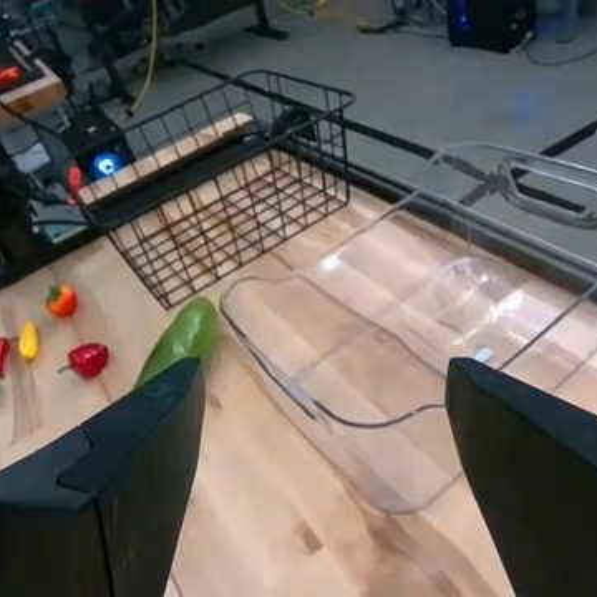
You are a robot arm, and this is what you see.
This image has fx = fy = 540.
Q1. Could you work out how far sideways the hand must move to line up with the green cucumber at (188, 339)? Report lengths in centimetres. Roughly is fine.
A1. I'd say 9cm to the left.

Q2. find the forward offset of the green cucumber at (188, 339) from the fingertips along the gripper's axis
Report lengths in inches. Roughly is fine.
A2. Approx. 12in.

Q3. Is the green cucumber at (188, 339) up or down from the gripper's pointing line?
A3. Move the gripper down.

